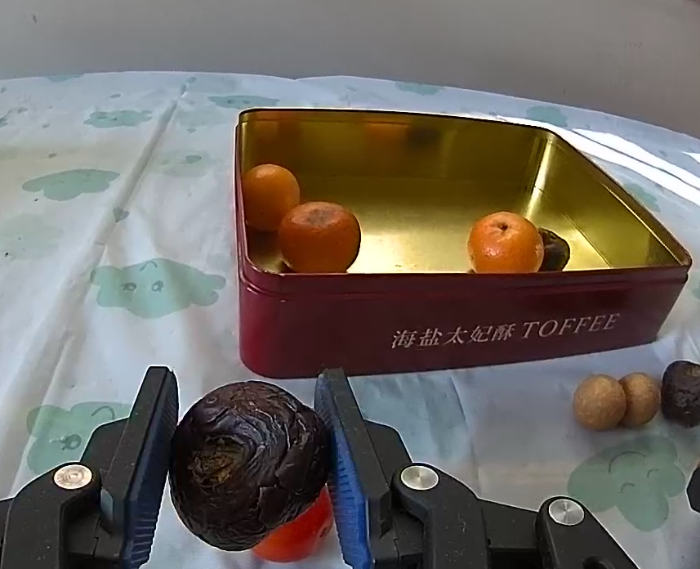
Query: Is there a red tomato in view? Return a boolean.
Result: True
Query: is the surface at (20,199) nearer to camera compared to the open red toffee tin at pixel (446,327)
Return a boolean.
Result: False
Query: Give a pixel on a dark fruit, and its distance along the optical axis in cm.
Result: (556,251), 27.4 centimeters
